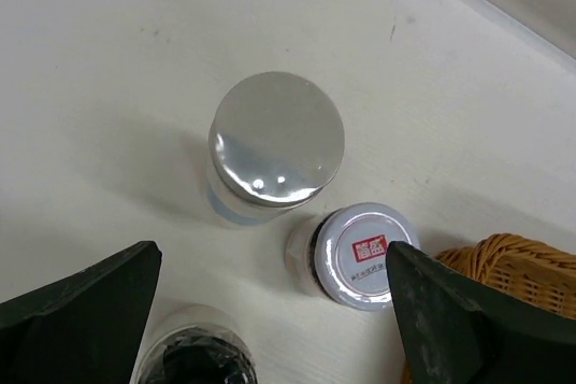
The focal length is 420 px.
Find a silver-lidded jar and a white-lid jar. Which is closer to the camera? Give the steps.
Silver-lidded jar: at (276, 134), depth ≈ 17.6 cm
White-lid jar: at (336, 250), depth ≈ 23.2 cm
Compare the depths: 17.6 < 23.2
Closer: silver-lidded jar
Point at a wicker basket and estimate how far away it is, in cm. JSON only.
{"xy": [563, 284], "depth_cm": 33.7}
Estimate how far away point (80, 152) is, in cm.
30.0
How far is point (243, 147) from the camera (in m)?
0.173
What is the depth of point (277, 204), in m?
0.177
